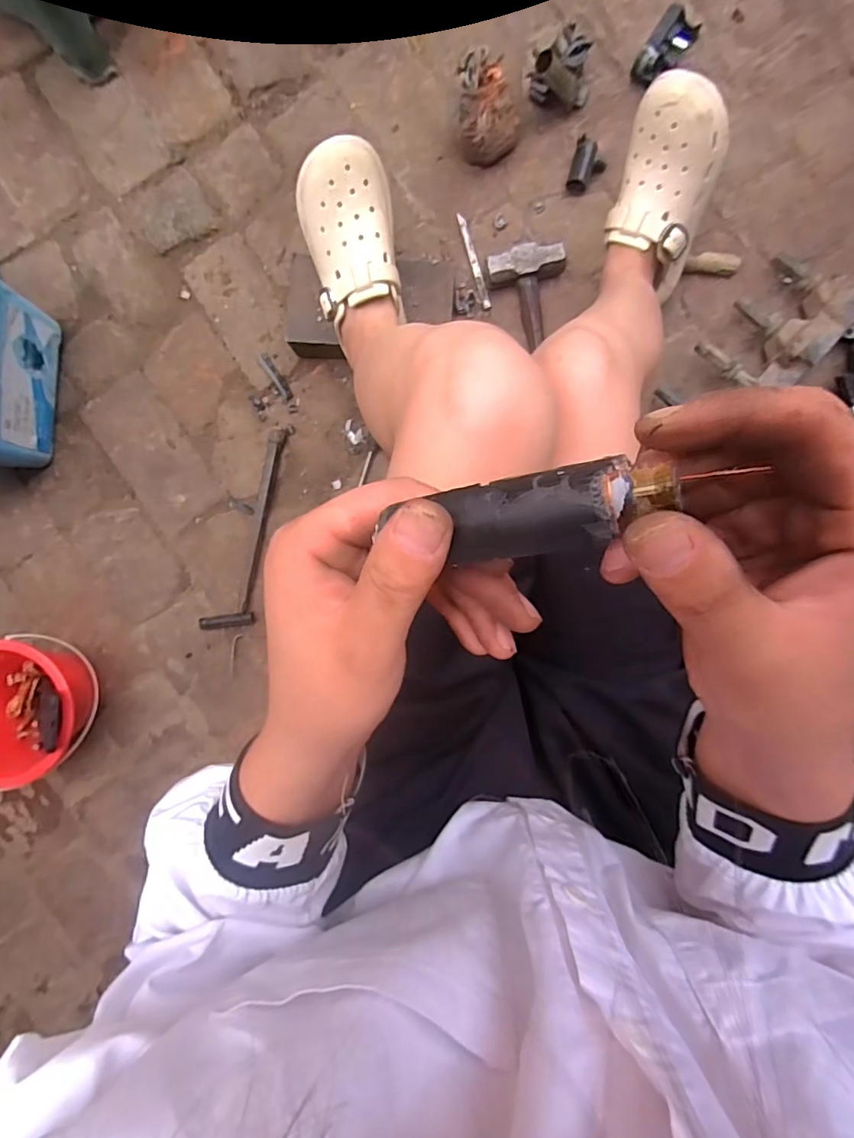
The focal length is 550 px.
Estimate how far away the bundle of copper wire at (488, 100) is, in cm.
72.1
